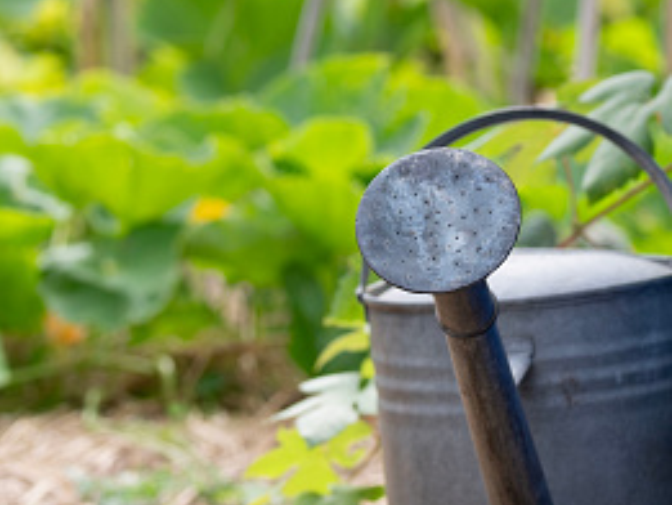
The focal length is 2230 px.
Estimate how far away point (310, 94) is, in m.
2.55
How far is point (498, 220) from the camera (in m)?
1.43
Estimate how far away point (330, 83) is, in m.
2.54
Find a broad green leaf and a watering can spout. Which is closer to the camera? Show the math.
Broad green leaf: pixel (140, 173), depth ≈ 235.5 cm
Watering can spout: pixel (454, 266), depth ≈ 143.0 cm
Comparison: 143.0 < 235.5
Answer: watering can spout
